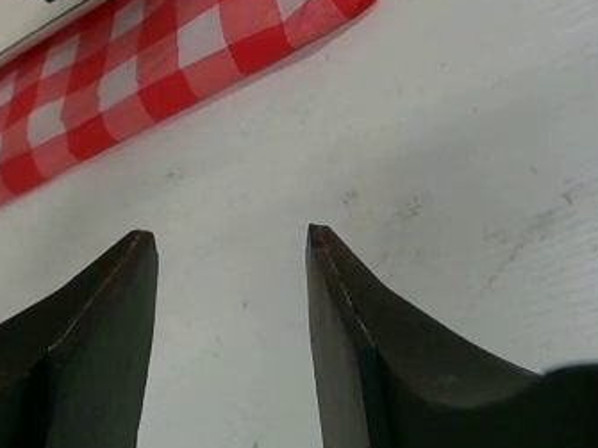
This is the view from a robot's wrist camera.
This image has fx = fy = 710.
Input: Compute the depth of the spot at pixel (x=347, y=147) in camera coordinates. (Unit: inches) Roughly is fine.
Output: 13in.
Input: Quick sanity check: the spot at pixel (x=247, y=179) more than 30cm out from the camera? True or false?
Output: True.
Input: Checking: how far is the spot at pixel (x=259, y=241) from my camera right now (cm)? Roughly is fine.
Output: 35cm.
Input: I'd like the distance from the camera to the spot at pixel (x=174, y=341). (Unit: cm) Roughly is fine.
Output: 36cm.
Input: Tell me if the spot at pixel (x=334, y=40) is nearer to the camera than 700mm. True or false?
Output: True.
